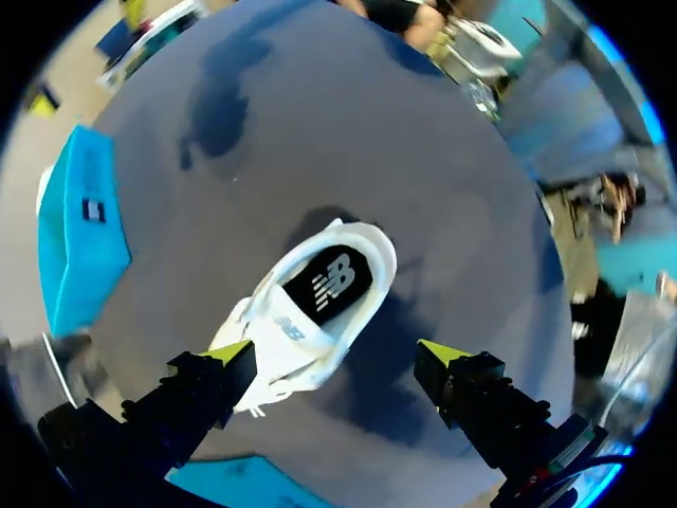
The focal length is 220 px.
The estimated distance from the surface at (x=314, y=193) to the surface at (x=160, y=314) is 30 cm.
Seen from the camera, the surface at (x=447, y=152) lies at a depth of 26 cm.
The distance between the lens and the surface at (x=447, y=316) is 26 cm.
Along the camera's viewing axis, the surface at (x=223, y=355) is 8 cm out.
